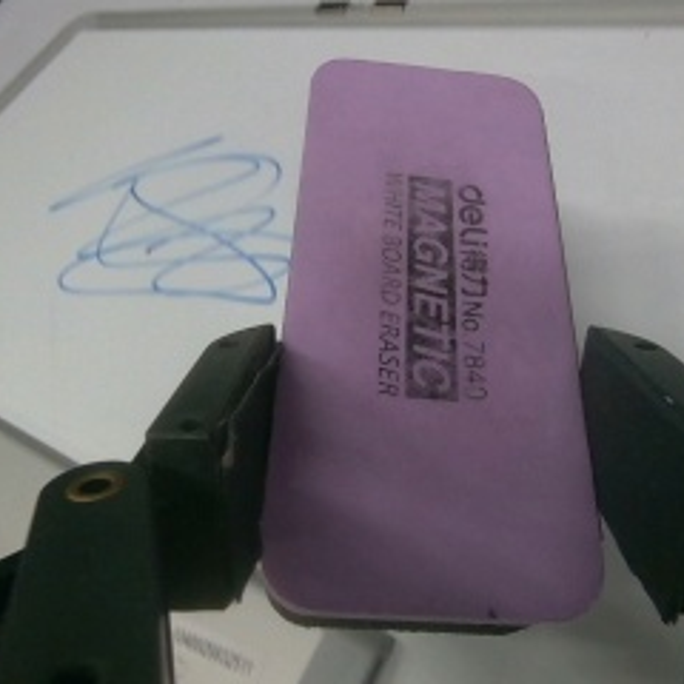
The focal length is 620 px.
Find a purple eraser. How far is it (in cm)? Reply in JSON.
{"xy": [431, 517], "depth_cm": 8.4}
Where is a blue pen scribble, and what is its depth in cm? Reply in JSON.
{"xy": [189, 243], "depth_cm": 25.3}
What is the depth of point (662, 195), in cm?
19.1
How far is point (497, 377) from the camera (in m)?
0.093
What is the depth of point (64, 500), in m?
0.063
